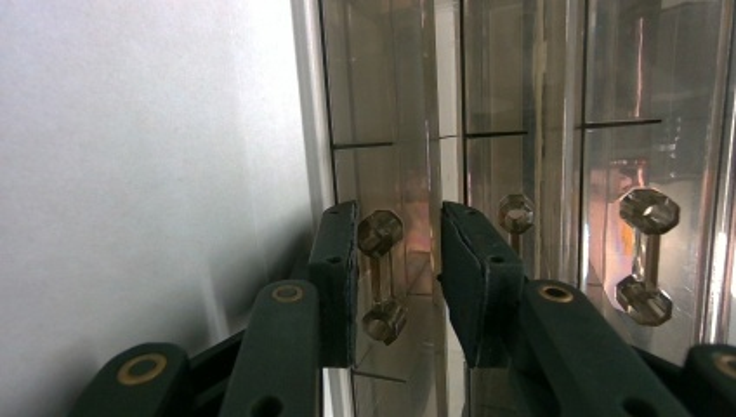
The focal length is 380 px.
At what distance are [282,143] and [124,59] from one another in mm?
41

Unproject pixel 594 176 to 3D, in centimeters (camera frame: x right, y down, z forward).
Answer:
(6.4, -0.9, 10.6)

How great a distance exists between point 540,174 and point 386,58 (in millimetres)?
58

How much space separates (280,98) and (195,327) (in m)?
0.06

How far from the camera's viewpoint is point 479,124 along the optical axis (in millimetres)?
115

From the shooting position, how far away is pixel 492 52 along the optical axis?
0.361ft

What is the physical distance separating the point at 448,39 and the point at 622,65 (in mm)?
47

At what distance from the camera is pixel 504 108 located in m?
0.11

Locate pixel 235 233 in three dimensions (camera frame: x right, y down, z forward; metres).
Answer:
(-0.027, 0.005, 0.078)

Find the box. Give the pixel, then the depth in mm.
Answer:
[521,105], 110 mm

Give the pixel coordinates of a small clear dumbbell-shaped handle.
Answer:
(379, 233)

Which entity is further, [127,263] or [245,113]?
[245,113]

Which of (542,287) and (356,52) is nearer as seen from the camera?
(542,287)

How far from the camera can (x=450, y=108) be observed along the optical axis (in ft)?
0.36

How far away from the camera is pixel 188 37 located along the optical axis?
6.7 cm

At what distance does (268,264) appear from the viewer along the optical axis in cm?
8.9

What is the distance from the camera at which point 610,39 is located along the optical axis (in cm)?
10.0

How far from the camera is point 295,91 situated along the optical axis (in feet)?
0.33

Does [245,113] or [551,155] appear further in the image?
[551,155]
